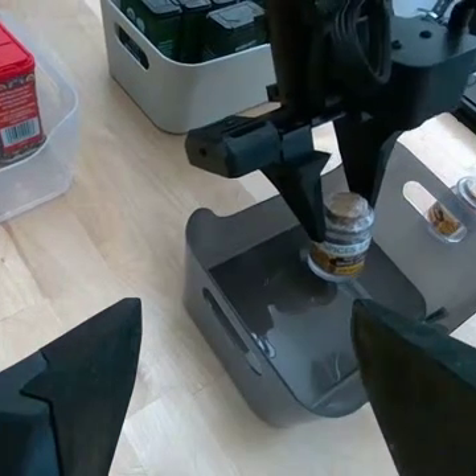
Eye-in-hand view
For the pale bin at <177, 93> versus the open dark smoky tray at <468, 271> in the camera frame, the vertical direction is up.
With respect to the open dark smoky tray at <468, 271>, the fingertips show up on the left side of the frame.
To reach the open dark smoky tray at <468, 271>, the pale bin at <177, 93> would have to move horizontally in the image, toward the right.
